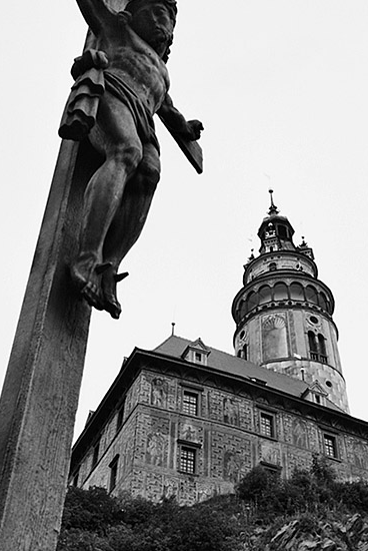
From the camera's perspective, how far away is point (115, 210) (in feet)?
8.82

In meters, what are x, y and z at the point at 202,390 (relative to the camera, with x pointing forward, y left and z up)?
(32.68, -0.85, -5.23)

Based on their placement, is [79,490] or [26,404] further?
[79,490]

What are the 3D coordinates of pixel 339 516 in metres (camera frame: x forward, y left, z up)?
(26.44, -5.79, -8.95)

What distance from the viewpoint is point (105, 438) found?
3367cm

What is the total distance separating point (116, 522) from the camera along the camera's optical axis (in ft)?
81.5

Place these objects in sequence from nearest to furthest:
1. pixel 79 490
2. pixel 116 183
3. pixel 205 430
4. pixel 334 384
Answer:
1. pixel 116 183
2. pixel 79 490
3. pixel 205 430
4. pixel 334 384

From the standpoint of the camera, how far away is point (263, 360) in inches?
1805

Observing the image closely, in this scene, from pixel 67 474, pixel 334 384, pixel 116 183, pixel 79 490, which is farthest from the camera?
pixel 334 384

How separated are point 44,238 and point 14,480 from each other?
38.9 inches

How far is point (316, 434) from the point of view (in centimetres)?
3457

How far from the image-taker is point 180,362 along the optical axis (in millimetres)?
32534

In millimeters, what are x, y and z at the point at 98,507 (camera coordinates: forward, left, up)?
(24758, 2944, -7979)

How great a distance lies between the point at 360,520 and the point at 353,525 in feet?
1.60

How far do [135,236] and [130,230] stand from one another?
0.12 ft

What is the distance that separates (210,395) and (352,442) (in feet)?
27.0

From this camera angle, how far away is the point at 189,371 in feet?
107

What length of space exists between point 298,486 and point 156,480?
19.7ft

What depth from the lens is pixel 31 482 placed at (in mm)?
2077

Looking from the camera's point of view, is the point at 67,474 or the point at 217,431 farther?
the point at 217,431

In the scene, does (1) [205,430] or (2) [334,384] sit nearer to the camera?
(1) [205,430]

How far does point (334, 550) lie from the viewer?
22.0m

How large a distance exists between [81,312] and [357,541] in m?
24.0
